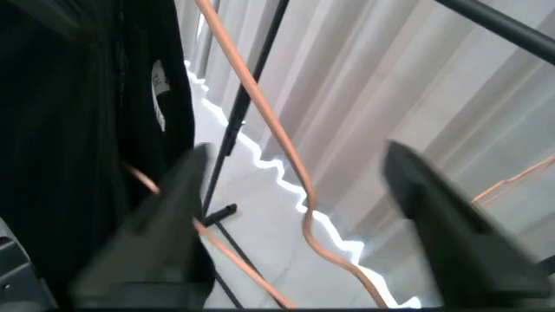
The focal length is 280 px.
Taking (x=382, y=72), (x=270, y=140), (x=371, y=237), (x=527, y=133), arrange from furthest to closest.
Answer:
(x=270, y=140) → (x=371, y=237) → (x=382, y=72) → (x=527, y=133)

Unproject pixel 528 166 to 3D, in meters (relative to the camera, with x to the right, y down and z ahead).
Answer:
(0.724, 0.036, 0.787)

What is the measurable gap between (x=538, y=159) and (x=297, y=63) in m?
0.901

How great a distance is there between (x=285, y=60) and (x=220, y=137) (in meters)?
0.619

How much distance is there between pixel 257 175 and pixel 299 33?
0.760 metres

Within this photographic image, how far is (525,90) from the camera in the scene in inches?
29.68

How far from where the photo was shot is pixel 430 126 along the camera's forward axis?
0.945 meters

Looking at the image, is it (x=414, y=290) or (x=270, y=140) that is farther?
(x=270, y=140)

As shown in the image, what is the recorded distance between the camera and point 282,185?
60.88 inches

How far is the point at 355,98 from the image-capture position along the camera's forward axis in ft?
3.739

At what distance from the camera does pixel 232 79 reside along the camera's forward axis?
5.348 feet

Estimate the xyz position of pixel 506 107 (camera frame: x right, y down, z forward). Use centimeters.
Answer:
(66.4, -13.3, 79.1)

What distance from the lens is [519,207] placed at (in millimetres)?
822

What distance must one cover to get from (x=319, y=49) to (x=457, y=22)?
20.05 inches

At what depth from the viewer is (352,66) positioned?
1111 millimetres

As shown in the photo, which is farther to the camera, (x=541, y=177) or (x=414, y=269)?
(x=414, y=269)

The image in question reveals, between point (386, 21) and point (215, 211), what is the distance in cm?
106.1

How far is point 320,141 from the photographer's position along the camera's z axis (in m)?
1.327

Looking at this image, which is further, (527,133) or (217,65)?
(217,65)

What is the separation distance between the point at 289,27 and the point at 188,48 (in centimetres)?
99.6

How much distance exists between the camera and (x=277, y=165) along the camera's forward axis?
1.605m

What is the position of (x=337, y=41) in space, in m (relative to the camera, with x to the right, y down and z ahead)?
(0.255, -0.464, 1.141)

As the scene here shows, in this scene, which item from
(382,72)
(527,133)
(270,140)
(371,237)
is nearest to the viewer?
(527,133)
